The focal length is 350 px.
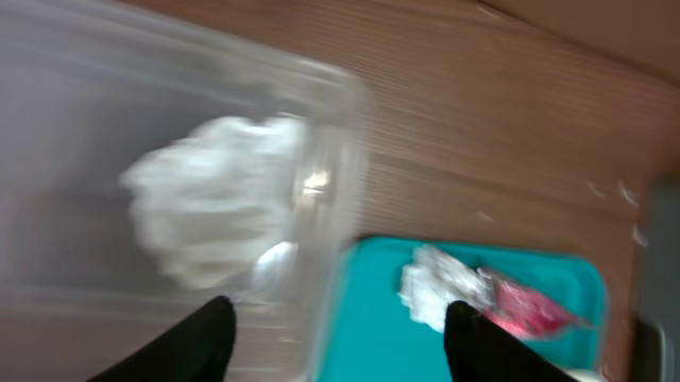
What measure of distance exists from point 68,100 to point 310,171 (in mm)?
183

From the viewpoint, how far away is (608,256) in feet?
1.276

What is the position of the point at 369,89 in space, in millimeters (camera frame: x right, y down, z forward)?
(25, -91, 306)

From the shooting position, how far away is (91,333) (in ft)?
0.847

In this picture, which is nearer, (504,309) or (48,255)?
(48,255)

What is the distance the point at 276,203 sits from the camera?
279 millimetres

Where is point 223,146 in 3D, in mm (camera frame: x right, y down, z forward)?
(-88, -34, 257)

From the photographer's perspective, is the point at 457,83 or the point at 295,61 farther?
the point at 457,83

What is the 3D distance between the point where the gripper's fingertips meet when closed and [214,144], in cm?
19.8

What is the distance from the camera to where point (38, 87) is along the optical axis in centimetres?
24.0

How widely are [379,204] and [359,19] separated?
0.163 m

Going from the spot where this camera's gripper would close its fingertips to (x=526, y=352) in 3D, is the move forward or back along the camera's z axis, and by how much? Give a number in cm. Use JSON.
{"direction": "back", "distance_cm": 3.1}

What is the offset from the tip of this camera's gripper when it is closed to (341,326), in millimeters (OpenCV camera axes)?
(1, 87, 213)

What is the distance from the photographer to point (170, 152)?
250 mm

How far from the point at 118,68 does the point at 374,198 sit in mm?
226

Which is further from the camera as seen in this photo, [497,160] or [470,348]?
[497,160]

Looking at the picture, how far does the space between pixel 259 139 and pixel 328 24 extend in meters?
0.118

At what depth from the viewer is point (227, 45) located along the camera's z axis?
0.891 ft

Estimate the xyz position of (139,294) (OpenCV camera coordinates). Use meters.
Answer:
(-0.156, 0.079, 0.265)

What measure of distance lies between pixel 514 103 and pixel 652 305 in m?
0.275

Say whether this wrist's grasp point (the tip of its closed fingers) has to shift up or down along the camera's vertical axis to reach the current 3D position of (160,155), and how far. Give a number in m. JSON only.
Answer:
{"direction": "up", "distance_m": 0.060}

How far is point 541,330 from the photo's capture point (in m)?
0.318

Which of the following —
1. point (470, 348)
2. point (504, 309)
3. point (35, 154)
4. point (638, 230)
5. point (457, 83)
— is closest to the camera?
point (470, 348)

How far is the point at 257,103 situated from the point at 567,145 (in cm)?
32.2

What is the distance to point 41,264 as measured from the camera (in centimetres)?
24.6

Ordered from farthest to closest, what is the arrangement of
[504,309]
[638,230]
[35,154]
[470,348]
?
1. [638,230]
2. [504,309]
3. [35,154]
4. [470,348]

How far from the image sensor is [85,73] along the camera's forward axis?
0.247 meters
